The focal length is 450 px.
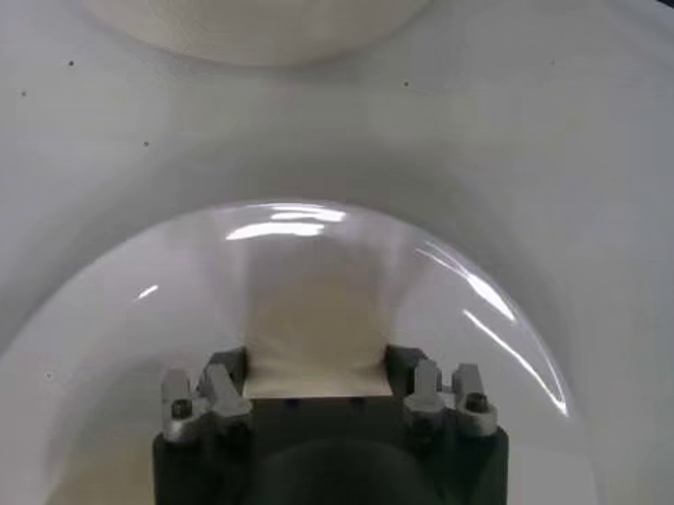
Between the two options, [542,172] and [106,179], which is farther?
[542,172]

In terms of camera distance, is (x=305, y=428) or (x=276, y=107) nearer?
(x=305, y=428)

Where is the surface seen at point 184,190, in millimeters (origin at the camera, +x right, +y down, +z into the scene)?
(-85, -35, 247)

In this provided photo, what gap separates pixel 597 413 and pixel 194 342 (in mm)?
241

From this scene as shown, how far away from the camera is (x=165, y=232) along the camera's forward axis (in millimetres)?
219

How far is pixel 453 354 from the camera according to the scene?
0.836ft

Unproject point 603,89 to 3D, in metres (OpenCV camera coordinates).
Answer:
(0.169, -0.103, 0.300)

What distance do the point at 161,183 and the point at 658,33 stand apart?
330 millimetres

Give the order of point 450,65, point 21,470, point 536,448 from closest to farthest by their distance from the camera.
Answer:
point 21,470
point 536,448
point 450,65

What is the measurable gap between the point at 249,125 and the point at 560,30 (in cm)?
20.8

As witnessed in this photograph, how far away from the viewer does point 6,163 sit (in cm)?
23.1

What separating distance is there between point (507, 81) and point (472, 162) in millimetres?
57

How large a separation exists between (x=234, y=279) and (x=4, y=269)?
0.400ft

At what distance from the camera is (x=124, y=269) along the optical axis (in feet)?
0.710

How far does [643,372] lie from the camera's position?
0.940 ft

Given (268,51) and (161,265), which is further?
(268,51)

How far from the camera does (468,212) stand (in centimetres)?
27.6

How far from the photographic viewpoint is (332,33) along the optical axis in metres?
0.266

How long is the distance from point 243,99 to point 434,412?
0.196m

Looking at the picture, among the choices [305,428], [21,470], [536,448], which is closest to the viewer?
[305,428]

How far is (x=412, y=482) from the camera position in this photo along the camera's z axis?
0.126m

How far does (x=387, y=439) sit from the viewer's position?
0.482 feet

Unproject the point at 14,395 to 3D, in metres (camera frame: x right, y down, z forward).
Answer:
(-0.154, 0.069, 0.202)
